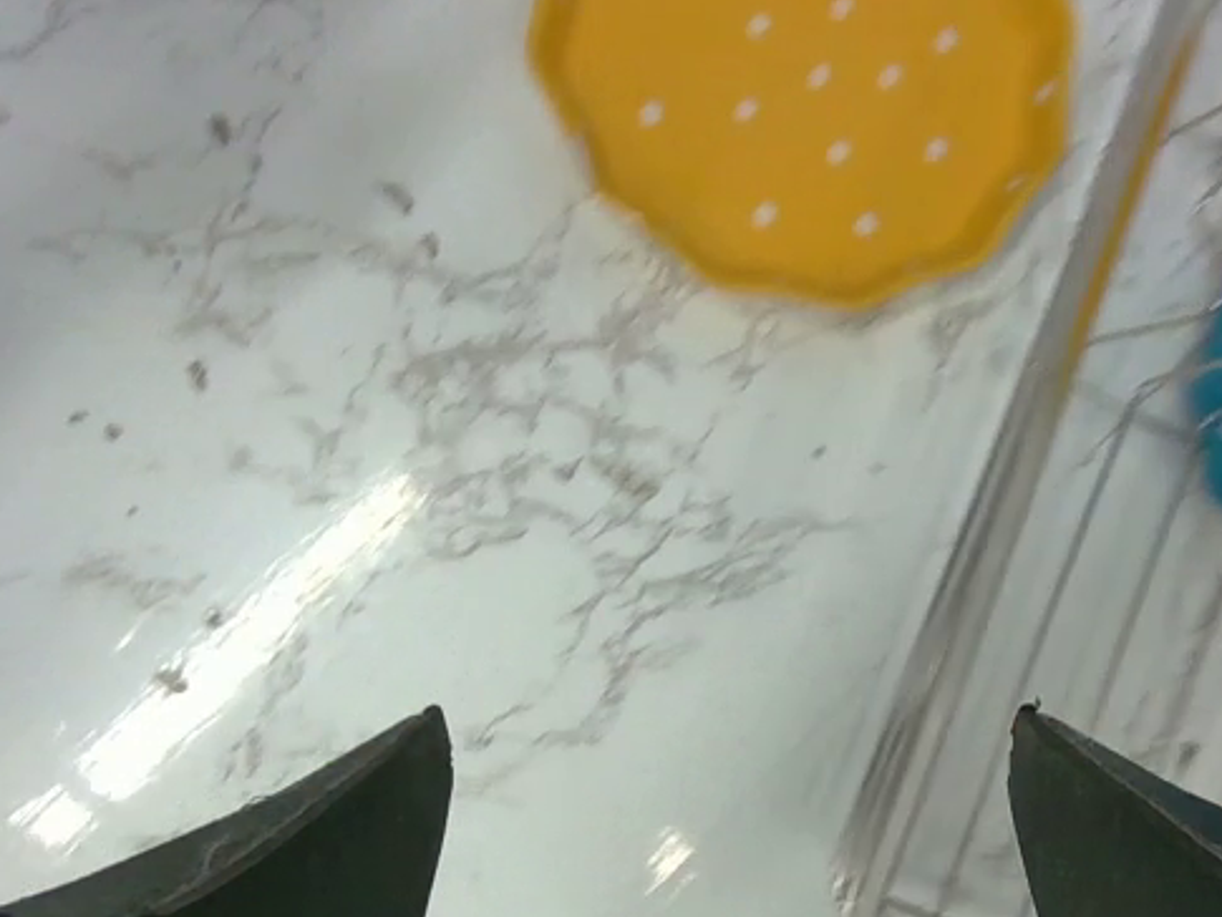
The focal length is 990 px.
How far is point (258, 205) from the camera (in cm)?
33.7
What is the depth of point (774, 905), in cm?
35.6
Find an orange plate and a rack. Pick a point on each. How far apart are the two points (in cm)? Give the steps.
Orange plate: at (810, 122), depth: about 35.5 cm
Rack: at (1124, 626), depth: about 37.8 cm
Gap across the image: about 22.0 cm
Depth gap = 37.8 - 35.5 = 2.3 cm
Total distance = sqrt(gap across the image^2 + depth gap^2) = sqrt(22.0^2 + 2.3^2) = 22.1 cm
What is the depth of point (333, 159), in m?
0.340
